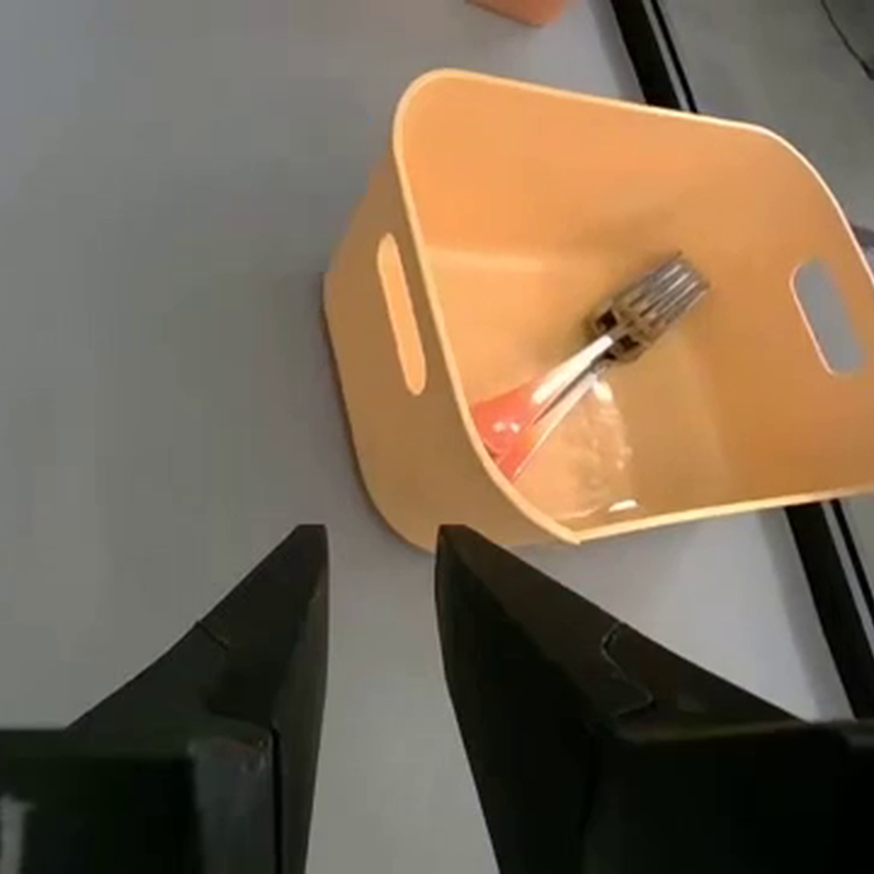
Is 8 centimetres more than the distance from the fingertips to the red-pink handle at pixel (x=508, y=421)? Nope.
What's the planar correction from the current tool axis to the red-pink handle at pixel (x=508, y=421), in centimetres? Right 5.4 centimetres, down 3.7 centimetres.
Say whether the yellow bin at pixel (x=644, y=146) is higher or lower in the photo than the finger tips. Higher.
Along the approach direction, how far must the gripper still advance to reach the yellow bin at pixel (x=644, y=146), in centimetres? 20.9 centimetres.
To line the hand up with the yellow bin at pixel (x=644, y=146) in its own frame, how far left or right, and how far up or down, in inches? Right 4.2 inches, up 2.1 inches.
